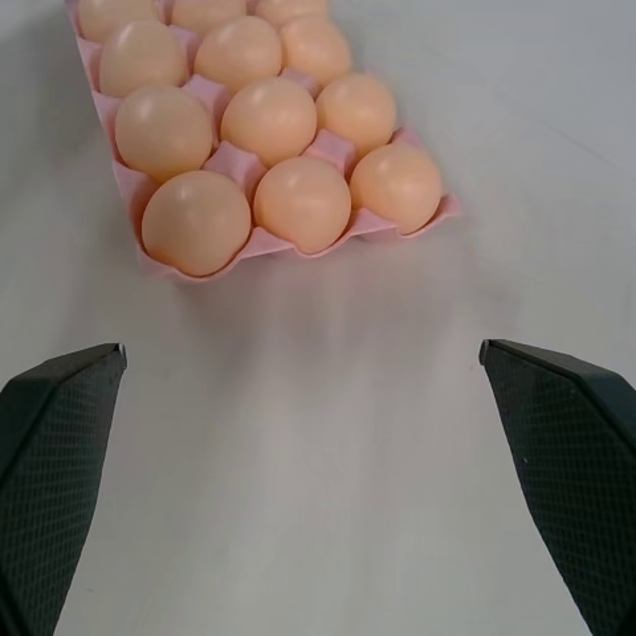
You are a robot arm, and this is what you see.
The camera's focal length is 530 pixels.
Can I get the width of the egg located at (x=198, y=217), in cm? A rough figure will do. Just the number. 4
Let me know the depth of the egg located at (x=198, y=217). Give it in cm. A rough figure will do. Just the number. 18
